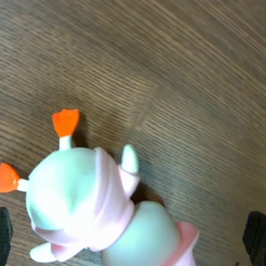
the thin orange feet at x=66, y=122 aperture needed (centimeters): 1.5
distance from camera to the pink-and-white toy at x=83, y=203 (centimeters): 11.0
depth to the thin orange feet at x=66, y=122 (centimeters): 13.8
